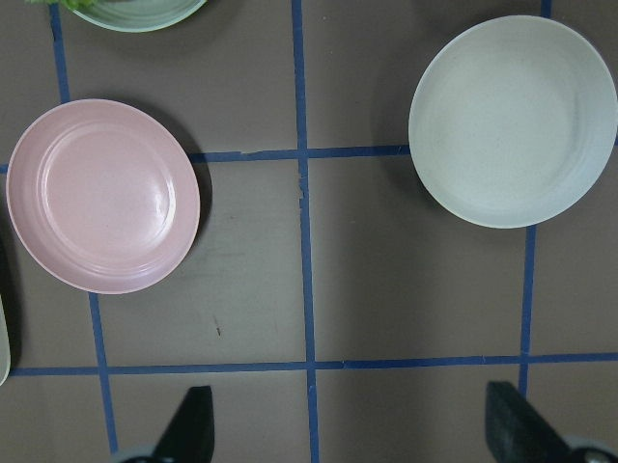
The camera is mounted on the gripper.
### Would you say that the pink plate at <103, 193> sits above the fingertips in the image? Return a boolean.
True.

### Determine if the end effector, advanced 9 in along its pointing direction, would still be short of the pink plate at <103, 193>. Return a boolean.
True

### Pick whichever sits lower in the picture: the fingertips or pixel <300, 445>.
Pixel <300, 445>.

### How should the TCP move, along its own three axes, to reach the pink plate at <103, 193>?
0.239 m to the left / 0.066 m up / 0.335 m forward.

